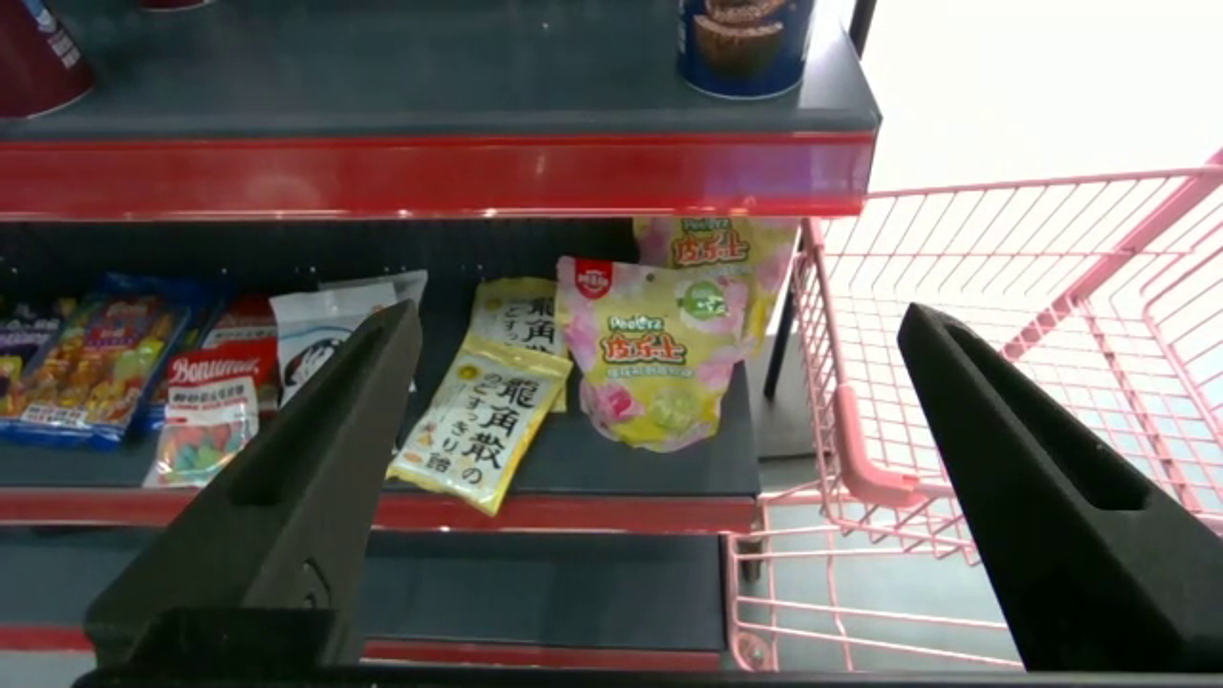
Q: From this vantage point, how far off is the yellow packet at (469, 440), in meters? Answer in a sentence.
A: From where the picture was taken, the yellow packet at (469, 440) is about 0.650 metres away.
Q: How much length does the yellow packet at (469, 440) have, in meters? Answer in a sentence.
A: The real-world length of the yellow packet at (469, 440) comes to approximately 0.182 metres.
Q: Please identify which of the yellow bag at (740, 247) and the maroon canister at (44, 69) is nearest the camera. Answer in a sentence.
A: Between the yellow bag at (740, 247) and the maroon canister at (44, 69), the lens is nearest to the maroon canister.
